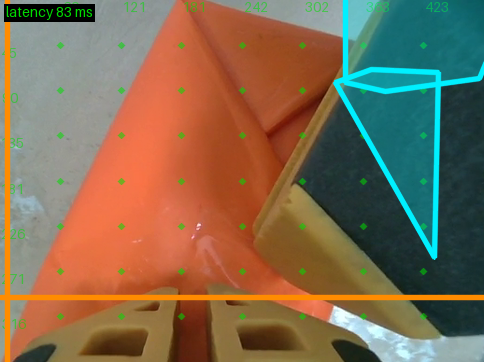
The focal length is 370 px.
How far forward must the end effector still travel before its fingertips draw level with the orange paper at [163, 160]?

About 0.9 in, forward only.

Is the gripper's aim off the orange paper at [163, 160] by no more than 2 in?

Yes.

